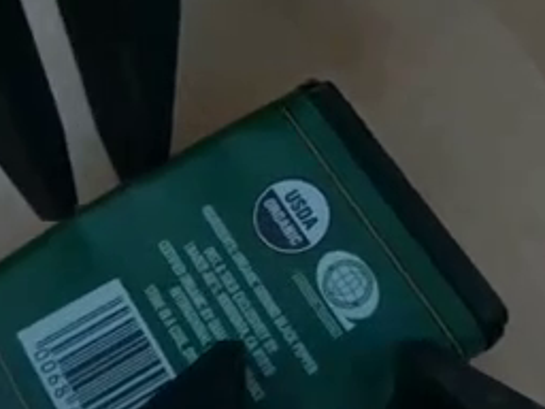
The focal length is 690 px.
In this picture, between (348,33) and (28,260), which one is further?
(348,33)

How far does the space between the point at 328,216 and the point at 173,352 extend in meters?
0.035

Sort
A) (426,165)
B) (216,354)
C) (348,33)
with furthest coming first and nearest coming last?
(348,33), (426,165), (216,354)

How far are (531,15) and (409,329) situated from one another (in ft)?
0.343

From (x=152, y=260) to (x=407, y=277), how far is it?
4.3cm

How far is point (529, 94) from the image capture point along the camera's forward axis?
0.550ft

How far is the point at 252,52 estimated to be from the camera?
18.2 cm

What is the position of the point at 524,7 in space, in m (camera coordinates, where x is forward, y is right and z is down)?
(0.180, 0.064, -0.050)

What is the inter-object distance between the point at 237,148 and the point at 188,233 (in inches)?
0.72

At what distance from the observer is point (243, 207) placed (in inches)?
4.75

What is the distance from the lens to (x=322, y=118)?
128 millimetres

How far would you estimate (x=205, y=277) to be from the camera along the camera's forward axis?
0.116 m

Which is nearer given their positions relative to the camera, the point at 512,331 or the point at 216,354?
the point at 216,354

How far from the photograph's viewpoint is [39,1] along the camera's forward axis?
0.648 feet

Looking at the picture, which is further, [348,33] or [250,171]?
[348,33]

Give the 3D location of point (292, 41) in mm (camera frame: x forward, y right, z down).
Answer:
(182, 5, -42)

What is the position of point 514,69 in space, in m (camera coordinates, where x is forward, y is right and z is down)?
(0.172, 0.059, -0.033)

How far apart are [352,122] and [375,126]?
0.041 m

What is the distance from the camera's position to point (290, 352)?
0.363 ft

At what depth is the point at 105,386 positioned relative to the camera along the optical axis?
109mm

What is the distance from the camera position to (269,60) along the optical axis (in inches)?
7.08

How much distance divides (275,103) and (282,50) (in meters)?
0.055

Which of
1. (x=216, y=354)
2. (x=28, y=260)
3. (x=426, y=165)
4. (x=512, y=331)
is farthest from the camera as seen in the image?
(x=426, y=165)
